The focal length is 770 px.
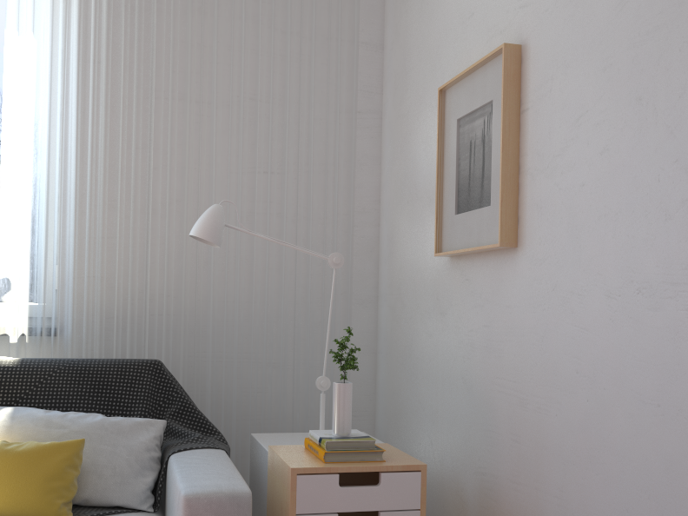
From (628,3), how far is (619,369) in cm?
74

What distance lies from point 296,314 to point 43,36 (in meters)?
1.33

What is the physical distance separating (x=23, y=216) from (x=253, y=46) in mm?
1035

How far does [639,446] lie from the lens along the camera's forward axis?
1.50 m

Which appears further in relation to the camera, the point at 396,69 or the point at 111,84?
the point at 396,69

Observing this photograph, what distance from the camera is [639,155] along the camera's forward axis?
1558mm

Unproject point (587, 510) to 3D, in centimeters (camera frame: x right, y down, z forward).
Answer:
(52, 54, 165)

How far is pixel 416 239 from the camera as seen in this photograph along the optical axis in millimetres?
2695

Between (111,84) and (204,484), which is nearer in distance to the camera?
(204,484)

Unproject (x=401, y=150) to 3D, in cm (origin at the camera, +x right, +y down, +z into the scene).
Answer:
(21, -39, 288)

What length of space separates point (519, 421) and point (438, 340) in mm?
560

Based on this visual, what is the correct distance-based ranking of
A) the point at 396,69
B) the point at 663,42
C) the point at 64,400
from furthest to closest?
the point at 396,69
the point at 64,400
the point at 663,42

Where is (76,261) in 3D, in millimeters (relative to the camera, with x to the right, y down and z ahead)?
(-944, 13, 2689)

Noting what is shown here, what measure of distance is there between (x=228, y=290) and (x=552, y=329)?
137cm

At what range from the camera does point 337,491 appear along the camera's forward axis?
72.7 inches

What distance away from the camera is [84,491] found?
6.70ft

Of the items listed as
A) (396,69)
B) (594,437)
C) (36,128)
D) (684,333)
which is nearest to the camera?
(684,333)

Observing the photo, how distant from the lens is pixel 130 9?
278 centimetres

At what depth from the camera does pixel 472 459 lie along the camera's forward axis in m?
2.20

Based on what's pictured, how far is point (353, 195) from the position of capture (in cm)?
301

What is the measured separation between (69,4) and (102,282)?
98 cm

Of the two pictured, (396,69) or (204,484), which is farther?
(396,69)

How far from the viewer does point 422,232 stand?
8.67 feet
